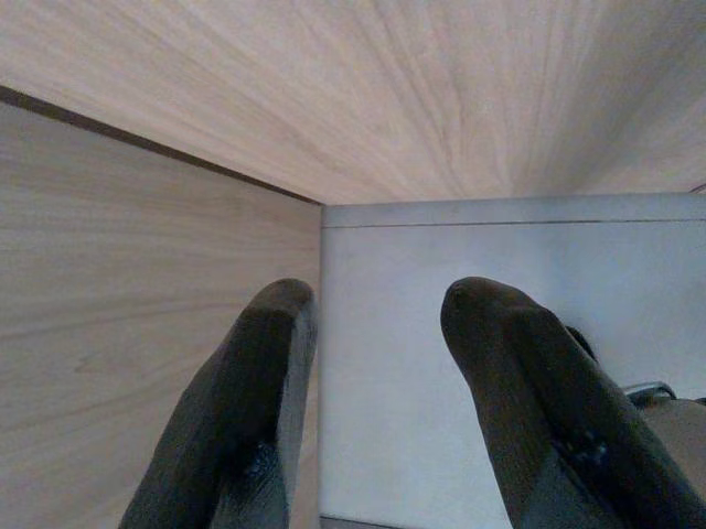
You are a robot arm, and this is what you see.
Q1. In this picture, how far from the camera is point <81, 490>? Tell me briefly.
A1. Its depth is about 12.1 in.

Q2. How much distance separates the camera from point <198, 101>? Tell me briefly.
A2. 10.7 in from the camera.

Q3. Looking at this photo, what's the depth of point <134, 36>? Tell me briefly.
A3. About 7.7 in from the camera.

